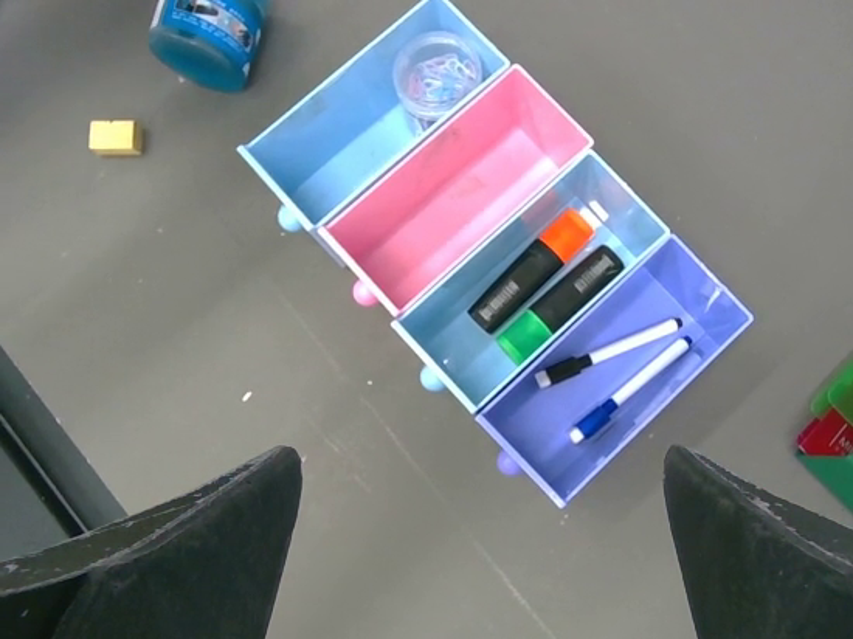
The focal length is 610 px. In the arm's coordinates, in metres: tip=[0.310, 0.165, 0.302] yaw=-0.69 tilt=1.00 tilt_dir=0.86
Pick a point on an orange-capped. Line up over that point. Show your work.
Orange-capped: at (535, 264)
Going straight down, the gripper lands at: (476, 458)
Error right in the picture ≈ 0.041 m
Error up in the picture ≈ 0.135 m
Picture right, in the arm's axes = (cos(yaw), sin(yaw)) = (cos(-0.69), sin(-0.69)) = (0.771, -0.637)
Picture up, in the arm's axes = (-sin(yaw), cos(yaw)) = (0.637, 0.771)
Move = error right * picture right + error up * picture up = 0.041 * (0.771, -0.637) + 0.135 * (0.637, 0.771) = (0.118, 0.078) m
New position = tip + move = (0.310, 0.165) + (0.118, 0.078) = (0.428, 0.243) m
Length of the move = sqrt(0.118^2 + 0.078^2) = 0.141 m
Lined up before moving (within 0.02 m)? 0.141 >= 0.02, so no
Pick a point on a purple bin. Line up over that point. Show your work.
Purple bin: at (659, 407)
Going straight down, the gripper lands at: (476, 458)
Error right in the picture ≈ 0.109 m
Error up in the picture ≈ 0.031 m
Picture right, in the arm's axes = (cos(yaw), sin(yaw)) = (cos(-0.69), sin(-0.69)) = (0.771, -0.637)
Picture up, in the arm's axes = (-sin(yaw), cos(yaw)) = (0.637, 0.771)
Move = error right * picture right + error up * picture up = 0.109 * (0.771, -0.637) + 0.031 * (0.637, 0.771) = (0.104, -0.046) m
New position = tip + move = (0.310, 0.165) + (0.104, -0.046) = (0.414, 0.119) m
Length of the move = sqrt(0.104^2 + (-0.046)^2) = 0.114 m
Lined up before moving (within 0.02 m)? 0.114 >= 0.02, so no
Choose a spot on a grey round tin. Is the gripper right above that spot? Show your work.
Grey round tin: at (438, 75)
Going straight down, the gripper lands at: (476, 458)
Error right in the picture ≈ -0.028 m
Error up in the picture ≈ 0.257 m
Picture right, in the arm's axes = (cos(yaw), sin(yaw)) = (cos(-0.69), sin(-0.69)) = (0.771, -0.637)
Picture up, in the arm's axes = (-sin(yaw), cos(yaw)) = (0.637, 0.771)
Move = error right * picture right + error up * picture up = -0.028 * (0.771, -0.637) + 0.257 * (0.637, 0.771) = (0.142, 0.216) m
New position = tip + move = (0.310, 0.165) + (0.142, 0.216) = (0.452, 0.381) m
Length of the move = sqrt(0.142^2 + 0.216^2) = 0.258 m
Lined up (within 0.02 m)? 0.258 >= 0.02, so no
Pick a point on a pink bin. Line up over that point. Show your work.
Pink bin: at (452, 193)
Going straight down, the gripper lands at: (476, 458)
Error right in the picture ≈ -0.020 m
Error up in the picture ≈ 0.194 m
Picture right, in the arm's axes = (cos(yaw), sin(yaw)) = (cos(-0.69), sin(-0.69)) = (0.771, -0.637)
Picture up, in the arm's axes = (-sin(yaw), cos(yaw)) = (0.637, 0.771)
Move = error right * picture right + error up * picture up = -0.020 * (0.771, -0.637) + 0.194 * (0.637, 0.771) = (0.108, 0.162) m
New position = tip + move = (0.310, 0.165) + (0.108, 0.162) = (0.418, 0.327) m
Length of the move = sqrt(0.108^2 + 0.162^2) = 0.195 m
Lined up before moving (within 0.02 m)? 0.195 >= 0.02, so no
